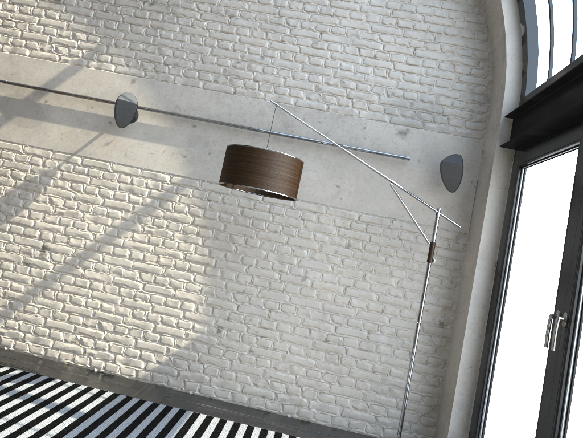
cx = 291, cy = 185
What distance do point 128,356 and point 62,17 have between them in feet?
10.00

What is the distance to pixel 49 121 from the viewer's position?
4.45 m

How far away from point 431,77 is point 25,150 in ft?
11.8

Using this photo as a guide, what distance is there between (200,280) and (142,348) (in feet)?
2.41

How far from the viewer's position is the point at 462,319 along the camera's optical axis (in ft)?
12.6

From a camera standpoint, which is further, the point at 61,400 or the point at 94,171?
the point at 94,171

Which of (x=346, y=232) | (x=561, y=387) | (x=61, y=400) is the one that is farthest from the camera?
(x=346, y=232)

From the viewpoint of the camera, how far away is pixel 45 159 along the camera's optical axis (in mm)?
4421

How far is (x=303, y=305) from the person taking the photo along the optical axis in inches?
163

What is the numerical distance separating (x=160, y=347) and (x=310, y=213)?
166cm

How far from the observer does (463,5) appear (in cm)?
434

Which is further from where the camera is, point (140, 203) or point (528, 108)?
point (140, 203)

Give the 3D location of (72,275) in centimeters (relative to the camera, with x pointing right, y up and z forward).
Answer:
(-187, -76, 429)

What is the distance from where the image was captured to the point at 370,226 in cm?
417

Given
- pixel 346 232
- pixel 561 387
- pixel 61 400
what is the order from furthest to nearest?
pixel 346 232, pixel 61 400, pixel 561 387

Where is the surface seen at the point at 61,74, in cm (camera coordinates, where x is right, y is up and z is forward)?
(-205, 99, 450)

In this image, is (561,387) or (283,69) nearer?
(561,387)

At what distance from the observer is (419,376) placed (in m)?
4.01

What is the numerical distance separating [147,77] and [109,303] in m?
1.97

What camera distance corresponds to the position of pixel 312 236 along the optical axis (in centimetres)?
420

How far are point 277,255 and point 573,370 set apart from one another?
230 centimetres

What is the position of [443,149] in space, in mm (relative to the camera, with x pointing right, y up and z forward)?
(1266, 309, 4205)

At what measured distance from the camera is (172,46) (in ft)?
14.6
